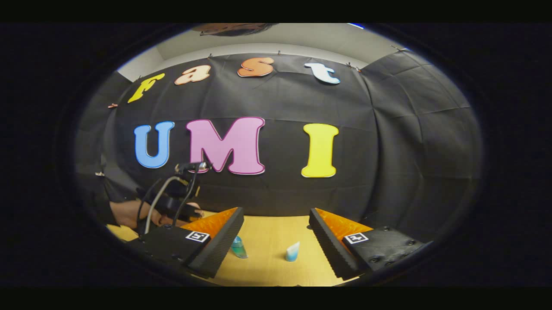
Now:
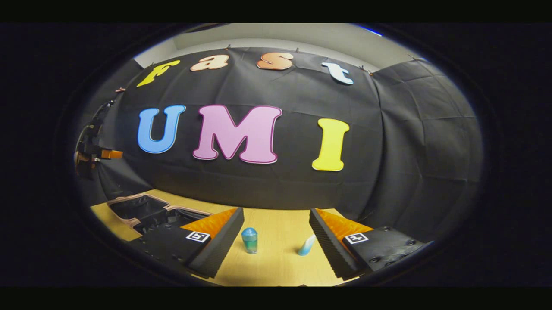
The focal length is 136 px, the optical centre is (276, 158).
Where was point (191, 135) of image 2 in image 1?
[182, 150]
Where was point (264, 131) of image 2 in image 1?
[249, 143]
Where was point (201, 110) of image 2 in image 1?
[188, 125]
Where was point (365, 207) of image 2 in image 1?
[365, 212]
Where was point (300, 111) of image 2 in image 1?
[284, 118]
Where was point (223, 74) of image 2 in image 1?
[205, 86]
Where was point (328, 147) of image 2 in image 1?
[317, 153]
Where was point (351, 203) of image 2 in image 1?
[349, 208]
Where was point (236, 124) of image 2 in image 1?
[221, 137]
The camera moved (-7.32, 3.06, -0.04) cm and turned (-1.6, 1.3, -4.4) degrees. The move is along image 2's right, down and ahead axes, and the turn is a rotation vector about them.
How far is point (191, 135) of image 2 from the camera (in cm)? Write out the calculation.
Match in image 1: (182, 150)
Lens distortion: too large to triangulate
Depth by eye ~ 57.1 cm
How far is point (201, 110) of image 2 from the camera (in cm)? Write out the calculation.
Match in image 1: (188, 125)
Lens distortion: too large to triangulate
Depth by eye ~ 55.2 cm
